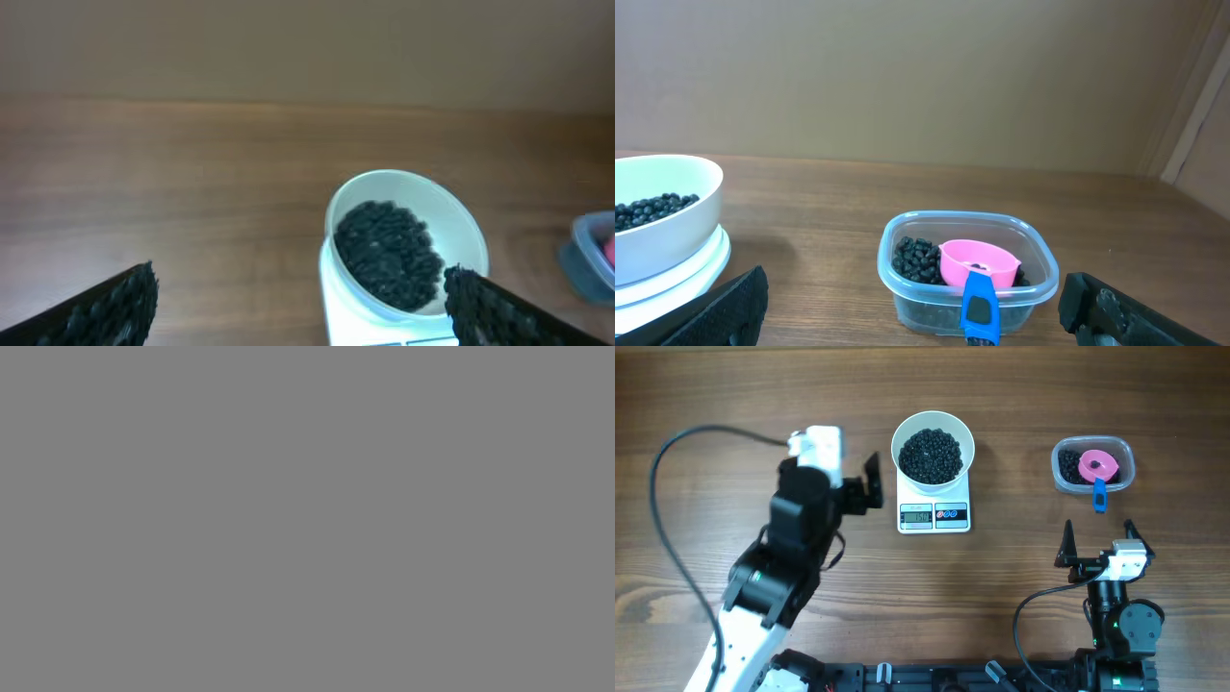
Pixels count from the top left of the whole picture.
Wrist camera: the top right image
To aim straight at the blue handle at <980, 309>, how far up or down in the end effector's frame should the gripper travel?
[A] down: 96 millimetres
[B] up: 96 millimetres
[A] down: 96 millimetres

Teleop check — nudging the hand 40 millimetres forward, would it still be short of the blue handle at <980, 309>?
[A] No
[B] Yes
[B] Yes

Give the horizontal offset in the image from the fingertips to the blue handle at <980, 309>.
[A] left: 40 millimetres
[B] right: 40 millimetres
[B] right: 40 millimetres

